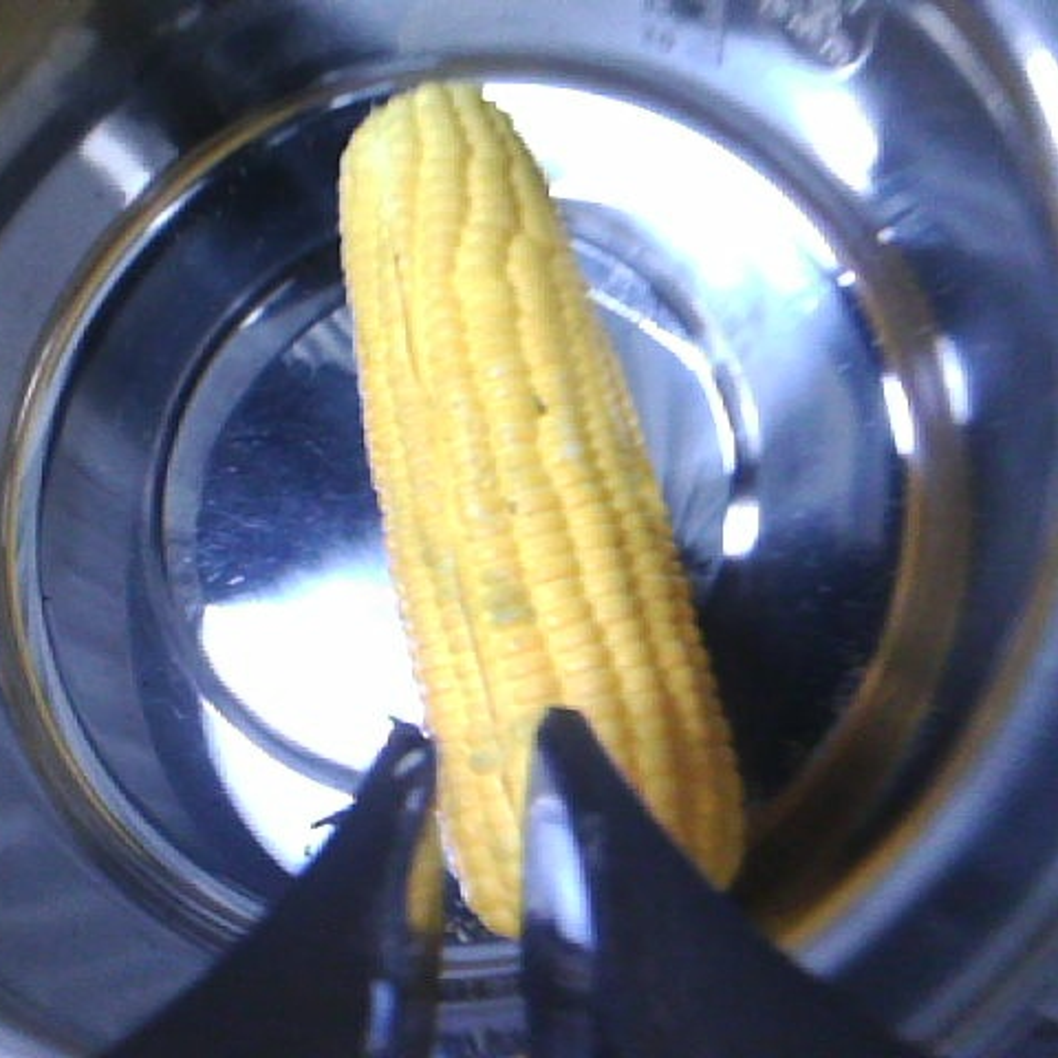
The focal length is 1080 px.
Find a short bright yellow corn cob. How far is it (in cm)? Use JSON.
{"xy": [536, 567], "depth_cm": 15.5}
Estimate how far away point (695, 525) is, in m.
0.215
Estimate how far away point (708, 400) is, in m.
0.218
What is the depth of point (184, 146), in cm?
22.6
